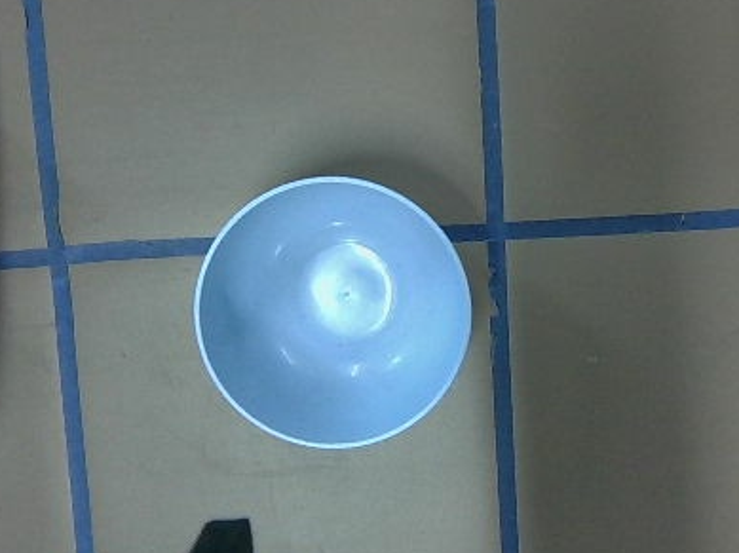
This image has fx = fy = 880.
**Question:** Set the gripper width for the blue bowl: how wide is it in centimetres? No need to be exact. Tell me briefly.
**Answer:** 14 cm or so.

